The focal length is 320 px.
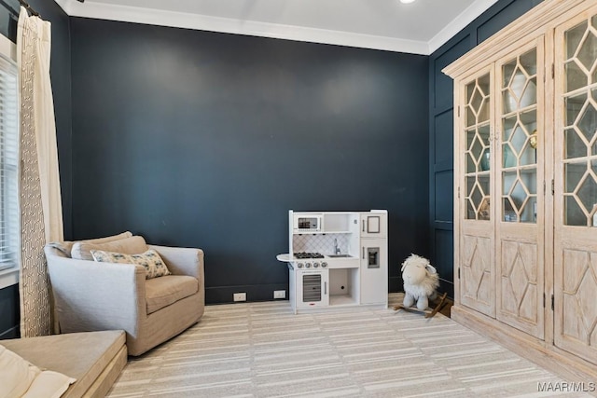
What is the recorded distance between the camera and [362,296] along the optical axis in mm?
3582

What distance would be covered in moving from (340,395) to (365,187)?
102 inches

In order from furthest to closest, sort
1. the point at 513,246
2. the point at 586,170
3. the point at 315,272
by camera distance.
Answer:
the point at 315,272, the point at 513,246, the point at 586,170

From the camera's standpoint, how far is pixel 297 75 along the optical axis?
13.0ft

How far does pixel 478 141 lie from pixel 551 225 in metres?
1.07

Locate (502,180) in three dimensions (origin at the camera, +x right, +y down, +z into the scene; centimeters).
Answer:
(172, -16, 272)

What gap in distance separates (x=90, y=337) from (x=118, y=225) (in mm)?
1661

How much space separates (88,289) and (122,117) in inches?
77.3

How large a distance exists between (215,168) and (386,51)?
2645 mm

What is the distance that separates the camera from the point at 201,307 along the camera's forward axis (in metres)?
3.16

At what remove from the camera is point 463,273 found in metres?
3.16

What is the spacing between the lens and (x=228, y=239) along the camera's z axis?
380cm

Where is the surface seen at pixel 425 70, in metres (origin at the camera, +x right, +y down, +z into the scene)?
(1.69, -1.71, 4.29)

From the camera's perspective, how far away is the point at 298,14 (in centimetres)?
359

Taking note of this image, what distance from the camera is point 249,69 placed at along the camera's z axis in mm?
3838

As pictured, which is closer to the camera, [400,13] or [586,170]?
[586,170]

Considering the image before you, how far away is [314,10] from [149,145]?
2355 millimetres

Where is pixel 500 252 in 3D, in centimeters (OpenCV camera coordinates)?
(169, 45, 271)

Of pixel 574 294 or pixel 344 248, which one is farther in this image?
pixel 344 248

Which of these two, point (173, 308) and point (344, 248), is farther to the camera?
point (344, 248)

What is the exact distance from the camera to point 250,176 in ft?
12.6

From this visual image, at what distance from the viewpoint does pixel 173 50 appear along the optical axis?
144 inches

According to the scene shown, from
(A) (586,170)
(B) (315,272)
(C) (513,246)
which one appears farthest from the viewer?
(B) (315,272)
